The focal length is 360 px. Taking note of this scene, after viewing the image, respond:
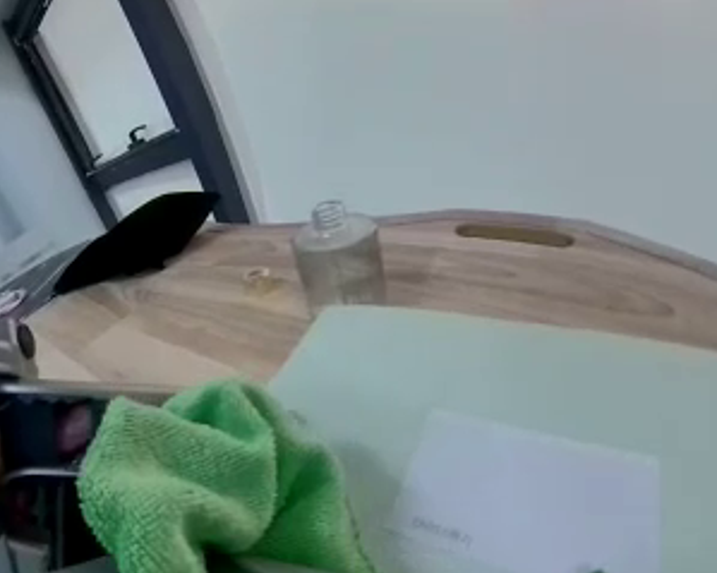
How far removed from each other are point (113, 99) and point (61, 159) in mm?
487

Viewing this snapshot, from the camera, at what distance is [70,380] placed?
29.1 cm

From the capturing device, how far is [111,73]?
1.06 metres

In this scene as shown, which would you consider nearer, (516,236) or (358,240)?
(358,240)

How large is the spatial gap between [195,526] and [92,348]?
38.6 centimetres

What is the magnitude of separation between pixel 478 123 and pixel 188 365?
0.71 metres

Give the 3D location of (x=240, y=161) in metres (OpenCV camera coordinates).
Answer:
(-0.329, -0.391, 1.084)

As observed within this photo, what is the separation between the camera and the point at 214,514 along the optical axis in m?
0.07

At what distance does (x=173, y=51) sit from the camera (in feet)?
2.86

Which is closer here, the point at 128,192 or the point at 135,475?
the point at 135,475

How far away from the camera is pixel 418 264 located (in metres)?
0.38

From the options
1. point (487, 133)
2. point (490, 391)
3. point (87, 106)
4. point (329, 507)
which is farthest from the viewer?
point (87, 106)

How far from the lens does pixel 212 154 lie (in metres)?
1.02

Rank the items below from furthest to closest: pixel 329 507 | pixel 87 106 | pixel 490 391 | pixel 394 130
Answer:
pixel 87 106, pixel 394 130, pixel 490 391, pixel 329 507

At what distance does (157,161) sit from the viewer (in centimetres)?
116.4

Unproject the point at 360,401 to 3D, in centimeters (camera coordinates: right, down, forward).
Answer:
(0.3, 4.8, 15.7)

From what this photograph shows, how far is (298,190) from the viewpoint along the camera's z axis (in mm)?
1049

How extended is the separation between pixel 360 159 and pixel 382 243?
0.54m

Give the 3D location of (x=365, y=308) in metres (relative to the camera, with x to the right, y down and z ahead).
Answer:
(0.004, 0.012, 0.218)

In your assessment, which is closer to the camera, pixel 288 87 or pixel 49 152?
pixel 288 87

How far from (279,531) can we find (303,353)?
108mm

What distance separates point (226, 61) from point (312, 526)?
110.1cm

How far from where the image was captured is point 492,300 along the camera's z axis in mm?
313
